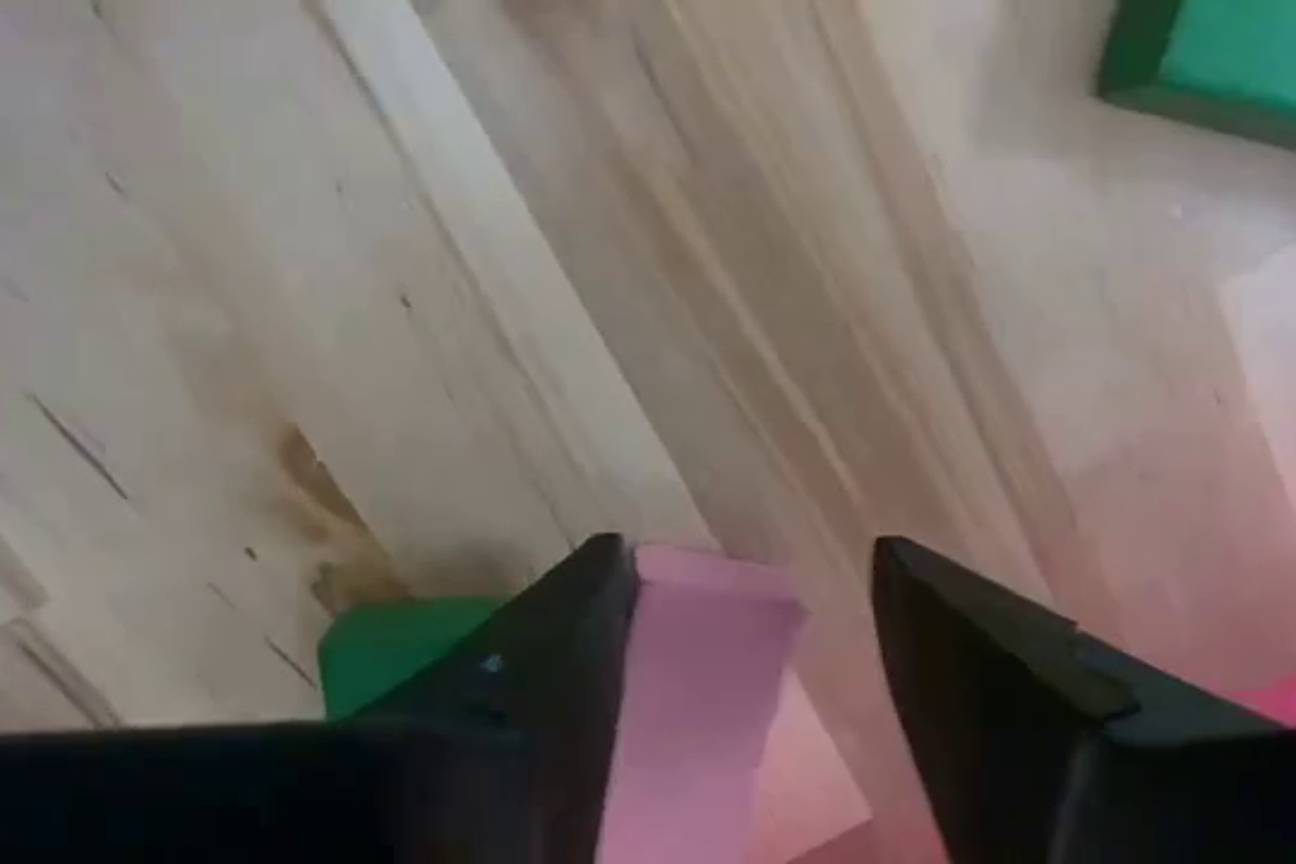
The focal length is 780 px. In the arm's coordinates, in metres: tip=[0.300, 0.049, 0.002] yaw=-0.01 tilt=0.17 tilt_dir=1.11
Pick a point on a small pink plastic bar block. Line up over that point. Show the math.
Small pink plastic bar block: at (694, 697)
Going straight down, the gripper lands at: (760, 541)
Gap right in the picture ≈ -0.011 m
Gap up in the picture ≈ -0.020 m
Picture right, in the arm's axes = (cos(yaw), sin(yaw)) = (cos(-0.01), sin(-0.01)) = (1.000, -0.010)
Picture up, in the arm's axes = (-sin(yaw), cos(yaw)) = (0.010, 1.000)
Move = gap right × picture right + gap up × picture up = -0.011 × (1.000, -0.010) + (-0.020) × (0.010, 1.000) = (-0.011, -0.020) m
Target = tip + move = (0.300, 0.049) + (-0.011, -0.020) = (0.289, 0.029) m
Distance to move = √((-0.011)² + (-0.020)²) = 0.023 m
Lined up already (within 0.02 m)? 0.023 ≥ 0.02, so no
